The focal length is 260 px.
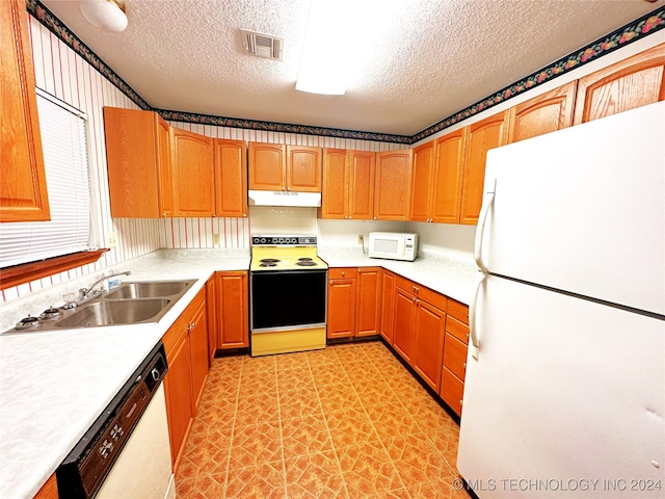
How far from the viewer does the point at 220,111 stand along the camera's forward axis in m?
2.62

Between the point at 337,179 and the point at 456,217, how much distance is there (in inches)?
52.8

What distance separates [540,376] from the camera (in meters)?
0.98

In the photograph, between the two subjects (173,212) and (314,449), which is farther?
(173,212)

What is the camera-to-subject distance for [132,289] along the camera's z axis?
176 cm

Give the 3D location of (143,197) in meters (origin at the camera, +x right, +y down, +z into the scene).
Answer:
(-1.38, -0.38, 1.92)

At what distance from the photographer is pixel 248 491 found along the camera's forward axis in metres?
1.33

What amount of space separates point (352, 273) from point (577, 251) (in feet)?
6.51

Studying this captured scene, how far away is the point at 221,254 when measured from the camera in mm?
2965

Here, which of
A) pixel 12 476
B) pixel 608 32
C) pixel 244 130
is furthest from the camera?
pixel 244 130

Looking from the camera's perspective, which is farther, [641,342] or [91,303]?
[91,303]

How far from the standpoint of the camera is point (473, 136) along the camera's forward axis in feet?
6.44

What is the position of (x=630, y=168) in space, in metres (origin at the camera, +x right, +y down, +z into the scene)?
(0.84, -0.23, 0.74)

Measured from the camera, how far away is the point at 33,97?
0.77m

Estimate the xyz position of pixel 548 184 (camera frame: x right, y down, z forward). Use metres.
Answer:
(0.78, -0.24, 0.95)

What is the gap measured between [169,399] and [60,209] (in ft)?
3.92

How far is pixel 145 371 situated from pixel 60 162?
132cm

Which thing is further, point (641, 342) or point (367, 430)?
point (367, 430)

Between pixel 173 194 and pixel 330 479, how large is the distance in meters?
2.33

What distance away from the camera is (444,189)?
230cm

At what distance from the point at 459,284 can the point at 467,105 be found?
1.64 metres

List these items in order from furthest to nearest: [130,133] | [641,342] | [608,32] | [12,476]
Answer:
[130,133] > [608,32] > [641,342] > [12,476]

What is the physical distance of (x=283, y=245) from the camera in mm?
3041
